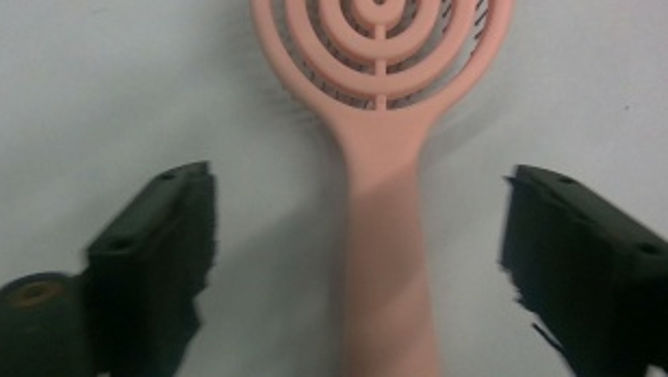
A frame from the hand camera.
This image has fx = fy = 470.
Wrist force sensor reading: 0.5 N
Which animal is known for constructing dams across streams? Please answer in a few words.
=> The beaver
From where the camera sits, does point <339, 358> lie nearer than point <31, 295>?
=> no
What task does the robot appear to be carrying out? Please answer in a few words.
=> Picking up a hairbrush
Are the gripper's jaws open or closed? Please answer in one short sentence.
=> The gripper's jaws are open.
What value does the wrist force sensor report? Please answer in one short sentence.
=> The wrist force sensor reports 0.5 N.
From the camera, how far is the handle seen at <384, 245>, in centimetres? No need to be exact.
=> The handle seen at <384, 245> sits about 13cm away.
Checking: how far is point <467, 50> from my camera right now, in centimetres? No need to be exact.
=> Roughly 16cm from the viewpoint.
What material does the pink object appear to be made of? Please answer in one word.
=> Plastic
